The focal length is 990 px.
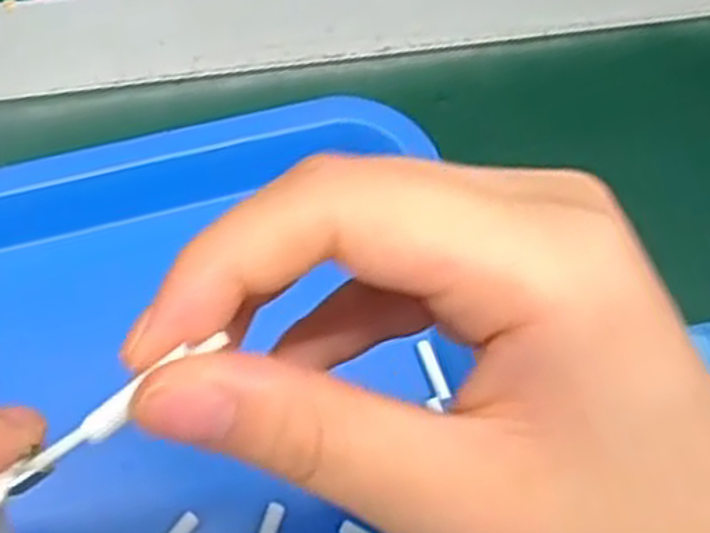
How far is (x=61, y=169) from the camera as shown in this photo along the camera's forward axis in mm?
383

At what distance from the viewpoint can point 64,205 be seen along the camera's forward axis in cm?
37.7

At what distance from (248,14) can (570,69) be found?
0.481ft

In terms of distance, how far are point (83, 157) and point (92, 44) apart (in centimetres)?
5.1

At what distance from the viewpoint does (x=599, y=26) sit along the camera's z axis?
0.46 m

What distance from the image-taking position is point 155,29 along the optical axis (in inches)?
16.25

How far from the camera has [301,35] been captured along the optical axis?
0.43 m

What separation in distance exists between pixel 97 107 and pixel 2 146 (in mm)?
43

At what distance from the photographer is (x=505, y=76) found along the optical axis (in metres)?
0.45

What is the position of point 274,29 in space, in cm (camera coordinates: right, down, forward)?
(-3.6, -10.4, 42.5)

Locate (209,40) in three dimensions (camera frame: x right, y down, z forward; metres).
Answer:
(-0.064, -0.098, 0.418)

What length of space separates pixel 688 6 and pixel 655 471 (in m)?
0.38

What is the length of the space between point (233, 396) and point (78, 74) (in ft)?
0.93

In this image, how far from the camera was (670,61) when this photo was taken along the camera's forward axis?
468 mm

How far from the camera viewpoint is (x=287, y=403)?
15.2 centimetres

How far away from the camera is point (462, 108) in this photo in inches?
17.44

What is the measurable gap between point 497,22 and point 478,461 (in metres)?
0.34

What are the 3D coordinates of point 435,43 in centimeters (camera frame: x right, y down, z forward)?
(3.4, -10.0, 44.6)
